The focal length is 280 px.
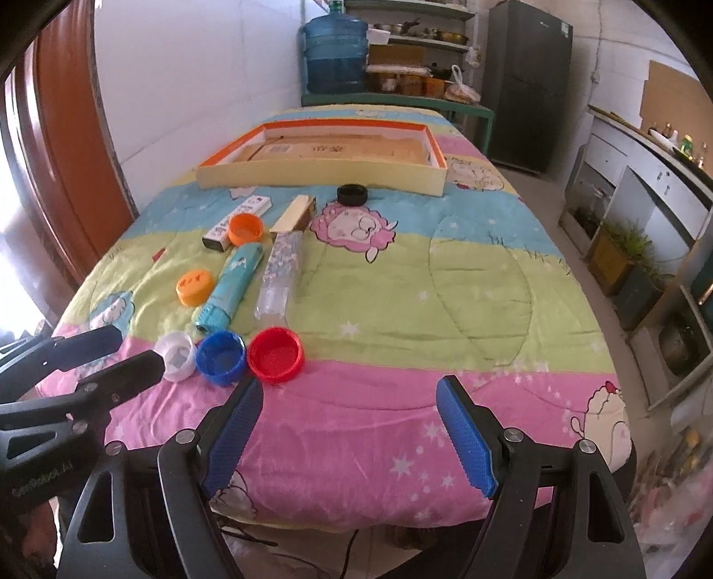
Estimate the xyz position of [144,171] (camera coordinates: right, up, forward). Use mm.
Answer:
(-303, 177, 285)

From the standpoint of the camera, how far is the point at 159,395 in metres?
0.126

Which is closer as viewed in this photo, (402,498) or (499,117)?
(402,498)

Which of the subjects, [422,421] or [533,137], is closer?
[422,421]

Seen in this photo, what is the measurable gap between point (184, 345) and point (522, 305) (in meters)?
0.233

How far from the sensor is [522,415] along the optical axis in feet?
0.397

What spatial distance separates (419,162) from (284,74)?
76.6 centimetres

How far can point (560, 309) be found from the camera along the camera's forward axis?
0.174 m

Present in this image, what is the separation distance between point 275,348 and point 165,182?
1.233ft

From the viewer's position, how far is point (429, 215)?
25.3 cm

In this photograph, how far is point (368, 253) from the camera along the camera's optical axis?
21.1cm

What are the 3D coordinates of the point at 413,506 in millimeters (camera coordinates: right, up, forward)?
(26, -96, 93)

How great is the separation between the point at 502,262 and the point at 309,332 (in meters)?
0.165

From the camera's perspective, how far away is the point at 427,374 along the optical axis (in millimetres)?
142

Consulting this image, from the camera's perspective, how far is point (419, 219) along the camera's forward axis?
0.247 metres

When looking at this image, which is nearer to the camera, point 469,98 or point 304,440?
point 304,440

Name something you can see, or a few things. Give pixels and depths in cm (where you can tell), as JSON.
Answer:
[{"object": "dark fridge", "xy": [525, 84]}, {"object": "blue water jug", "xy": [335, 54]}, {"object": "red lid", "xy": [275, 355], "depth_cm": 14.8}]

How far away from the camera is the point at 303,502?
0.311 feet
